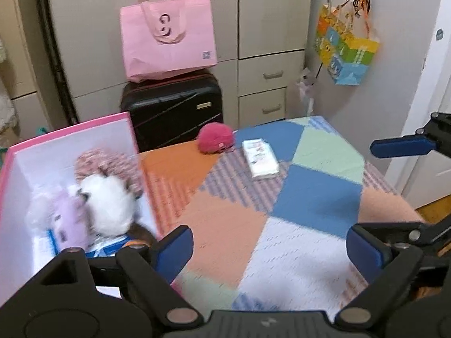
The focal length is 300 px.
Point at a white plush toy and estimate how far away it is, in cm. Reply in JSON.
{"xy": [109, 198], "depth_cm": 31.5}
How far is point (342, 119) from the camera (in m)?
1.236
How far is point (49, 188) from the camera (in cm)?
38.9
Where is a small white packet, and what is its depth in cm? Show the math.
Position in the image: (261, 159)
Edge pixels: (247, 162), (274, 153)
Span in the image = √((274 - 247)² + (162 - 153)²) = 28 px
Actual span ≈ 4.8 cm
Depth = focal length × actual span / span in the image = 300 × 4.8 / 28 = 51.4 cm
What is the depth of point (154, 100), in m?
0.909
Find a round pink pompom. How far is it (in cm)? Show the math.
Position in the image: (216, 138)
Edge pixels: (196, 139), (234, 136)
Span in the image = √((234 - 196)² + (139 - 136)²) = 38 px
Actual span ≈ 6.5 cm
Depth = focal length × actual span / span in the image = 300 × 6.5 / 38 = 51.3 cm
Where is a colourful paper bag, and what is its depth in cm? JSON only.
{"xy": [346, 47], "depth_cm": 90.7}
